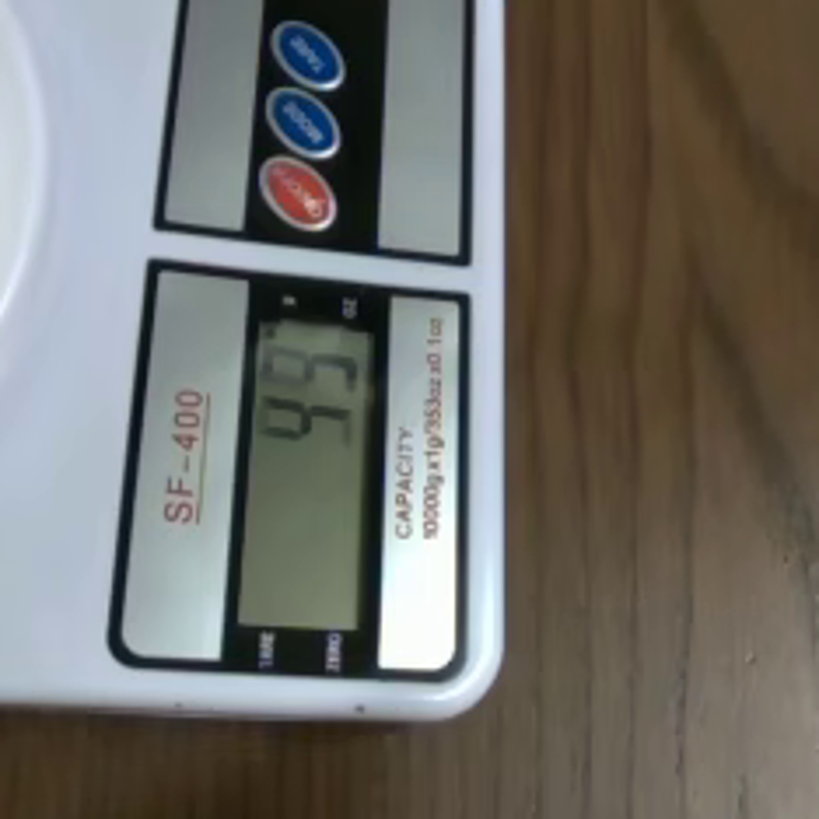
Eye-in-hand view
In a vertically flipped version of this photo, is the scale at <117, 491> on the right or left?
left
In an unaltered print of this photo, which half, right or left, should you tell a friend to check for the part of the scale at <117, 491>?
left
